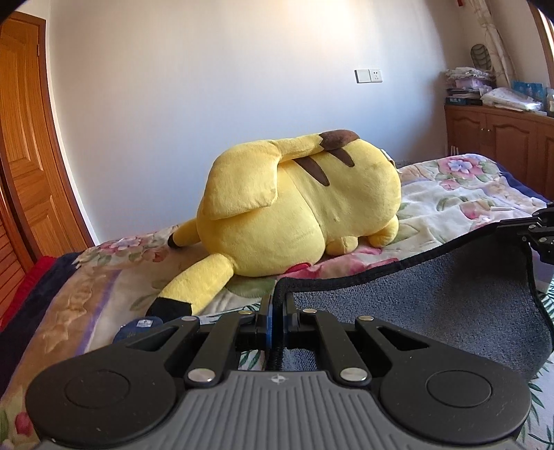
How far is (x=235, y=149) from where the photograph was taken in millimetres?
408

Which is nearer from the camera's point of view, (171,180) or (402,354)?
(402,354)

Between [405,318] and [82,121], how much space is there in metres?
1.75

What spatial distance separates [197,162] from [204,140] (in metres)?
0.13

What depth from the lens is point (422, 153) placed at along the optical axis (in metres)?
1.47

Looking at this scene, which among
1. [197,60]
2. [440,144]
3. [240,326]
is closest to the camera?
[240,326]

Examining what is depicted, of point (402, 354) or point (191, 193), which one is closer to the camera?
point (402, 354)

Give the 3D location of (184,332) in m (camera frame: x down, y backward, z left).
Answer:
(0.032, -0.081, 0.033)

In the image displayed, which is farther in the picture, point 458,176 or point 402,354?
point 458,176

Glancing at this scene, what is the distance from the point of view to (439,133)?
141.6cm

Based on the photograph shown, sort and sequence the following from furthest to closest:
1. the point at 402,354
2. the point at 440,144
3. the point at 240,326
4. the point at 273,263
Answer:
the point at 440,144, the point at 273,263, the point at 240,326, the point at 402,354

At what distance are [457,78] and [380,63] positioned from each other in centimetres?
55.1

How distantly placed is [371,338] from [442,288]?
15.8 cm

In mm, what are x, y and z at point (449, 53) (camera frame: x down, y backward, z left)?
(-1319, -1148, -1196)

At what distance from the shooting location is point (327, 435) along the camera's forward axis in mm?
40

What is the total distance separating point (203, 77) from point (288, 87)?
46.7cm

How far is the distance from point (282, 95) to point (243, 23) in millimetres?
500

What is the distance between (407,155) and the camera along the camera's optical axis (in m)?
1.47

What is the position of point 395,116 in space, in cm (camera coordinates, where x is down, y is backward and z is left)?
(-76.9, -135.3, -71.9)

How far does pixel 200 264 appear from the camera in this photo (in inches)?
15.00

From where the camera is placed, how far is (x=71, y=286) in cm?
43.6

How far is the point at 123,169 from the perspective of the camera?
50.28 inches

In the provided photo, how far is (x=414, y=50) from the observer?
1.16 meters
